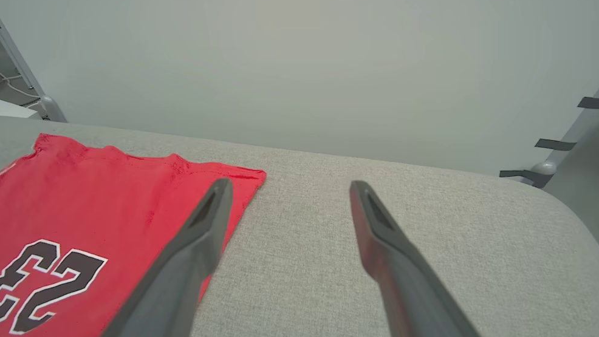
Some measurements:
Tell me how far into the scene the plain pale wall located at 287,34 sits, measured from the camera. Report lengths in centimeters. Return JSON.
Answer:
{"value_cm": 50.1}
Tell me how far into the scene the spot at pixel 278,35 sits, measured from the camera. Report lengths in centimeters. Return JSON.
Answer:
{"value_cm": 50.6}
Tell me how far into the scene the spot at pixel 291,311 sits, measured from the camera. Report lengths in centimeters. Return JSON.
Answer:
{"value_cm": 25.6}
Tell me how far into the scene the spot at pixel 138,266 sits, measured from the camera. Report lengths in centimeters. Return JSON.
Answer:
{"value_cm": 27.6}
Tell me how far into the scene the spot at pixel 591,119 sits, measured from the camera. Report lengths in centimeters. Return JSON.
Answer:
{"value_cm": 51.5}
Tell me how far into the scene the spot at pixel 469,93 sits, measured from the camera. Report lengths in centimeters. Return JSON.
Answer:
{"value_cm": 52.0}
